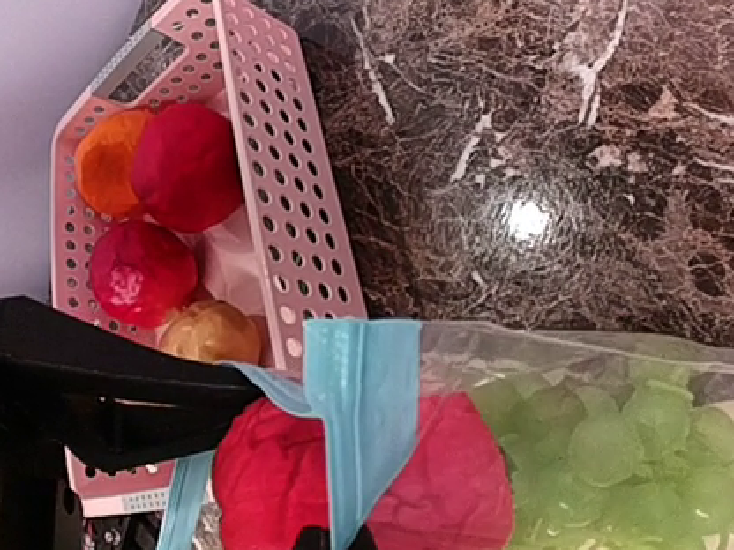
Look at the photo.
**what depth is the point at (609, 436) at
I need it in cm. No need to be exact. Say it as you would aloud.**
nineteen centimetres

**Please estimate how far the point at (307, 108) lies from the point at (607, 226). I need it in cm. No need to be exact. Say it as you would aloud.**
nineteen centimetres

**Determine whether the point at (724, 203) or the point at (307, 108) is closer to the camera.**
the point at (724, 203)

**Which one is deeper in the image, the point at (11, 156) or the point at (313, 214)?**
the point at (11, 156)

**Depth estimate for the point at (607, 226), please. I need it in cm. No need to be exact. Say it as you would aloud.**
twenty-five centimetres

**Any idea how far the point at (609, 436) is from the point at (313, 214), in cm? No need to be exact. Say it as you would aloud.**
eighteen centimetres

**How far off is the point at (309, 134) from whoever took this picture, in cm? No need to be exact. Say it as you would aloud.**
thirty-four centimetres

